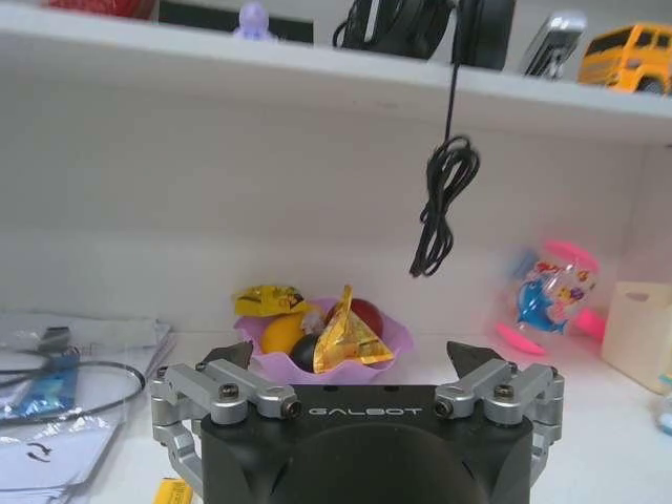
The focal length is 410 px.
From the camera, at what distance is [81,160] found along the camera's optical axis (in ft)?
1.716

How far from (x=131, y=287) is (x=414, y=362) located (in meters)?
0.406

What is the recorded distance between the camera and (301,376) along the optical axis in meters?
0.423

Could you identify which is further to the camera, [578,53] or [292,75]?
[578,53]

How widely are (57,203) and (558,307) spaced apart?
69.4 cm

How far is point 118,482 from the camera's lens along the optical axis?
0.318 metres

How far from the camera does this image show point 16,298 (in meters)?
0.550

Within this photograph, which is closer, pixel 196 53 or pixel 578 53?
pixel 196 53

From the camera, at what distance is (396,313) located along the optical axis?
652mm

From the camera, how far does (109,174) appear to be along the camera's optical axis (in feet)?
1.748

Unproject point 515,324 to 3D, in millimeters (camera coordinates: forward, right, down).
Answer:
(620, 279, 105)

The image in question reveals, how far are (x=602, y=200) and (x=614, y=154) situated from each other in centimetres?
7.3

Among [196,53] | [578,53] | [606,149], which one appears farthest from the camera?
[606,149]

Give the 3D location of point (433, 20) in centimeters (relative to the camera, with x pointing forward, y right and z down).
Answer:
(34.7, 8.7, -20.0)

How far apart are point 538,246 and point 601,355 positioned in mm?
194

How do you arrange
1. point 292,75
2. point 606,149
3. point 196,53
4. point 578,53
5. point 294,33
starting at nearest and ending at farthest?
point 196,53 < point 292,75 < point 294,33 < point 578,53 < point 606,149

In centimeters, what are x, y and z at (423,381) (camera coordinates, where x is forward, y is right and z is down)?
(51.8, 11.7, 15.9)

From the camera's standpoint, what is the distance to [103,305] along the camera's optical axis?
57.1 cm

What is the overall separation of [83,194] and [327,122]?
0.335 m

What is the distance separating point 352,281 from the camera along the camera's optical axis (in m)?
0.626

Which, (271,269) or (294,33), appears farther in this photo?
(271,269)

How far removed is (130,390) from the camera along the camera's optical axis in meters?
0.403

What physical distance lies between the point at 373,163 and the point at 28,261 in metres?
0.484
